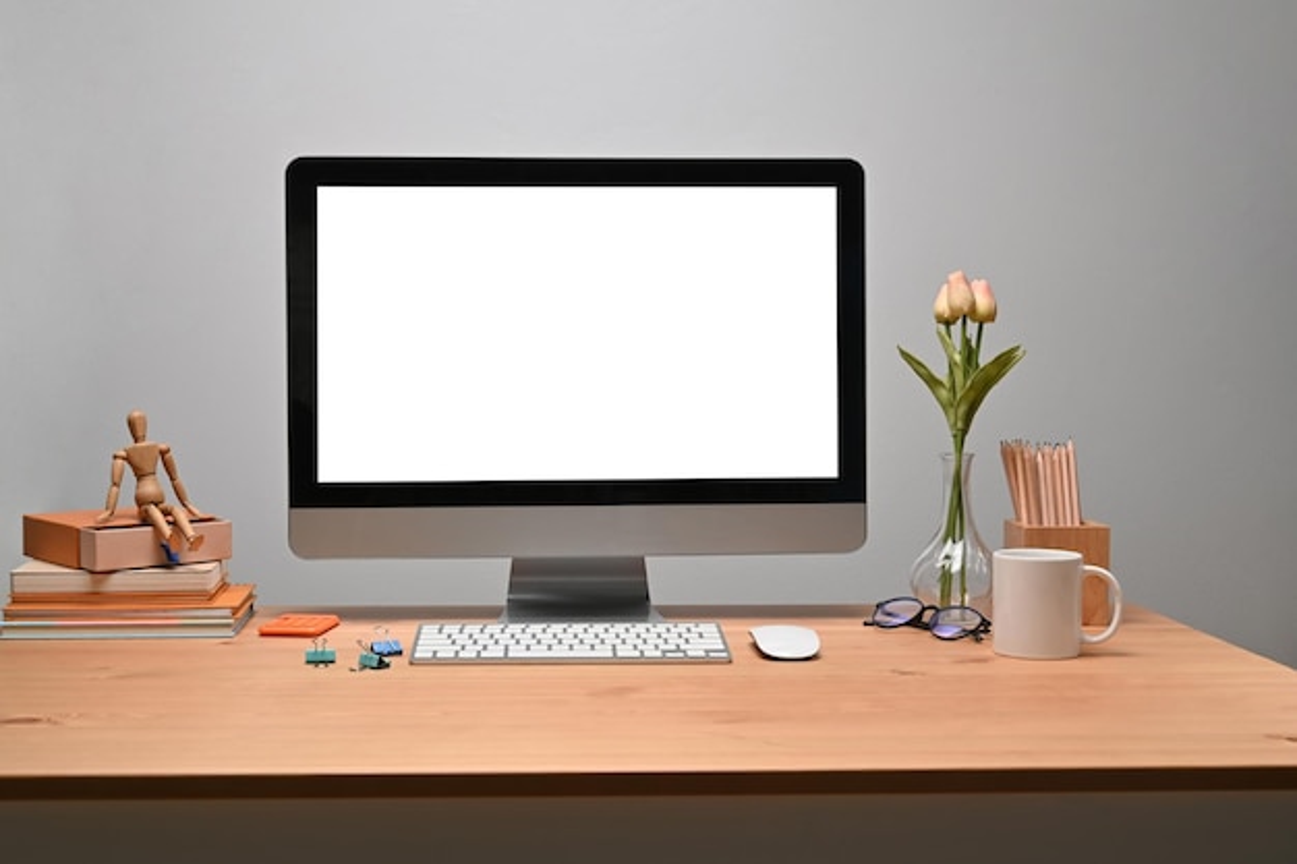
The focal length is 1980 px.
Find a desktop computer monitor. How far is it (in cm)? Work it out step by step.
Pixel: (577, 365)
Endpoints: (291, 365), (862, 365)
Span in the image = 862 - 291 = 571 px
Actual span: about 52.9 cm
Distance = focal length * actual span / span in the image = 1980 * 52.9 / 571 = 183.4 cm
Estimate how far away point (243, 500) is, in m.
2.274
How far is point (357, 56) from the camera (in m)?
2.237
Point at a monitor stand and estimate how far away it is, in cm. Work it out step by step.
Pixel: (579, 591)
Endpoints: (510, 589), (647, 591)
Span in the image = sqrt((647 - 510)^2 + (591 - 589)^2) = 137 px
Actual span: about 13.1 cm
Distance = focal length * actual span / span in the image = 1980 * 13.1 / 137 = 189.3 cm
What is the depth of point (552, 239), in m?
1.825
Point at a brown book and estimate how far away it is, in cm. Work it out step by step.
Pixel: (114, 581)
Endpoints: (9, 583), (224, 581)
Span in the image = sqrt((224 - 9)^2 + (583 - 581)^2) = 215 px
Actual span: about 19.6 cm
Distance = focal length * actual span / span in the image = 1980 * 19.6 / 215 = 180.5 cm
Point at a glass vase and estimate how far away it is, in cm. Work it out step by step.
Pixel: (954, 545)
Endpoints: (952, 603), (958, 452)
Span in the image = sqrt((958 - 952)^2 + (603 - 452)^2) = 151 px
Actual span: about 14.2 cm
Distance = focal length * actual span / span in the image = 1980 * 14.2 / 151 = 186.2 cm
